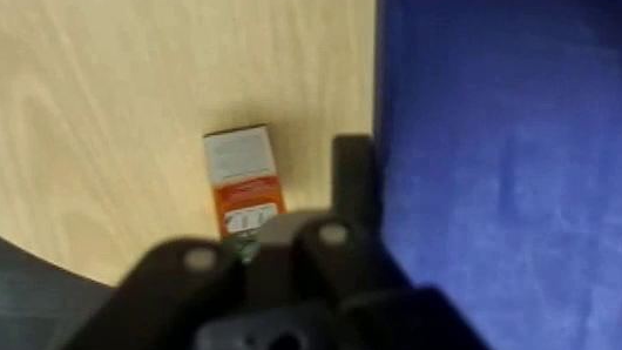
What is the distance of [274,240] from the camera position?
13.3 cm

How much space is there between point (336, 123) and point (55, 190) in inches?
8.86

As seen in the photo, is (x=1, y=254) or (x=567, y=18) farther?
(x=1, y=254)

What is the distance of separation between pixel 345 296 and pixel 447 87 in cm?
4.2

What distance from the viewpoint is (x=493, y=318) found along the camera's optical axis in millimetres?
153

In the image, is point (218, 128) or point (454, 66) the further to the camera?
point (218, 128)

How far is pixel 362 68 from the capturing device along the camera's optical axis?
66.5 cm

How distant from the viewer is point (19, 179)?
656 mm

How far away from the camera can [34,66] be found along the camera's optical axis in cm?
58.8

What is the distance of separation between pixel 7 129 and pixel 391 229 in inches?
20.82

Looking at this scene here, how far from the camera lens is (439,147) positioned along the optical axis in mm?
138

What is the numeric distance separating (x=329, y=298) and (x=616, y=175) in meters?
0.056

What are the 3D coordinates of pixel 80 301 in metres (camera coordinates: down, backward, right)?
(0.288, -2.057, -0.533)

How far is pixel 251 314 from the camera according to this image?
0.385 feet

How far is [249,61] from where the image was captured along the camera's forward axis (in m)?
0.634

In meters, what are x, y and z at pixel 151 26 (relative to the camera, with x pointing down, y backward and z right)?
(-0.103, -0.590, -0.109)

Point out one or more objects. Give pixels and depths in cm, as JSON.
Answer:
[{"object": "small orange-and-white box", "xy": [247, 190], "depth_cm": 61.7}]

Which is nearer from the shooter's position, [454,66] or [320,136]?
[454,66]
